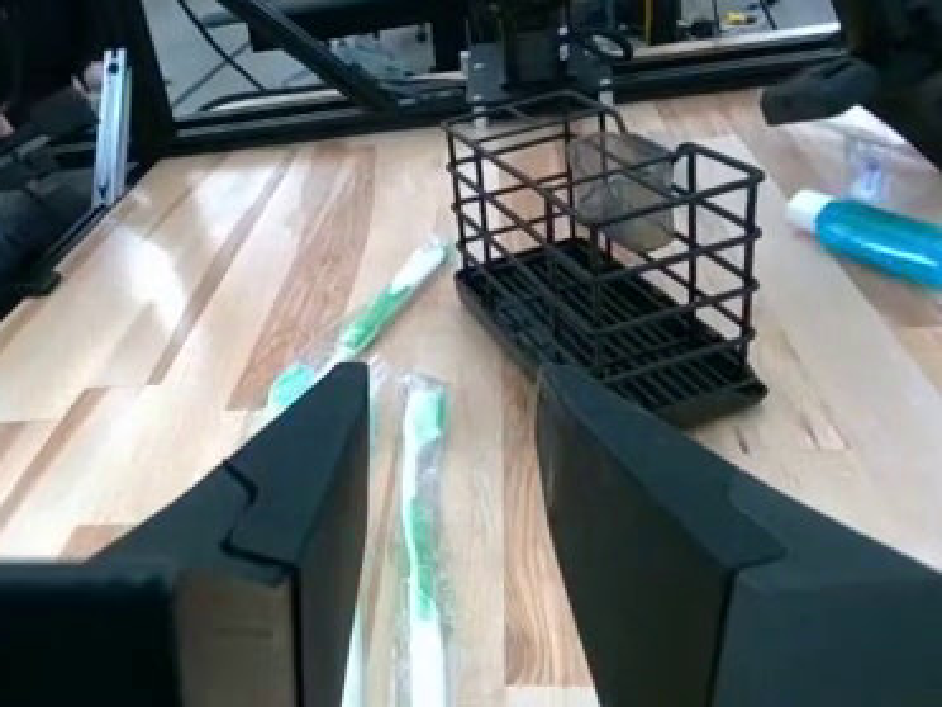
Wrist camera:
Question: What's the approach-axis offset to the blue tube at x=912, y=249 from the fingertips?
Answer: That'd be 27.9 centimeters.

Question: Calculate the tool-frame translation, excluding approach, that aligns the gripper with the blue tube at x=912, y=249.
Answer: Go 25.1 centimeters to the right and 8.0 centimeters down.

